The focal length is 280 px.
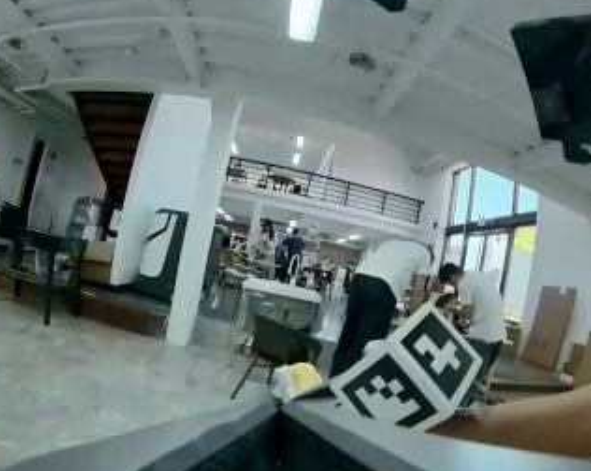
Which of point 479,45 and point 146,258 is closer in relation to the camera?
point 479,45

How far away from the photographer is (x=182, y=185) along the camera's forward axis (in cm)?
327.1

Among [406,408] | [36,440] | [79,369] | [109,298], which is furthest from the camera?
[109,298]

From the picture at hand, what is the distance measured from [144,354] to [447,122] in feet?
12.167

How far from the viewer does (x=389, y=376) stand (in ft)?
0.590

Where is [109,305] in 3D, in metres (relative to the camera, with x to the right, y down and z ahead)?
(-1.821, 0.659, 2.381)

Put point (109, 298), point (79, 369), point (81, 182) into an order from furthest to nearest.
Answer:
1. point (81, 182)
2. point (109, 298)
3. point (79, 369)

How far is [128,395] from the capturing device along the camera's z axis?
4.661 feet

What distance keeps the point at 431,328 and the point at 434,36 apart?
7.034 feet

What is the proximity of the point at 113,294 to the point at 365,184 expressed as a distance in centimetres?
361.4

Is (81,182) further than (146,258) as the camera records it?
Yes

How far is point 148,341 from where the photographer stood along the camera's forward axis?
2319mm

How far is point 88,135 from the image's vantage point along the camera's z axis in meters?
3.267

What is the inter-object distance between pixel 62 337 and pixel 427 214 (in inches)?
189.05

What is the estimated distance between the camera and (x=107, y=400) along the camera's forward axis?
50.84 inches

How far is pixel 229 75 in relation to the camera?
263.4cm

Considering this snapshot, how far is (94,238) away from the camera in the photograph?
3071mm

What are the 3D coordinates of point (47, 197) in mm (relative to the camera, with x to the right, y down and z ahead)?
(-3792, -692, 3485)

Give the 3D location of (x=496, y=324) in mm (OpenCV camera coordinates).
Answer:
(1518, 629, 1825)

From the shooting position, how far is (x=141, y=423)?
1.212 m

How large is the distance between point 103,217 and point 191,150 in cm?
154.9

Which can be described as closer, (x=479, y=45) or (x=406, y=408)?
(x=406, y=408)

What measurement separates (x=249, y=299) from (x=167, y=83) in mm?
2299
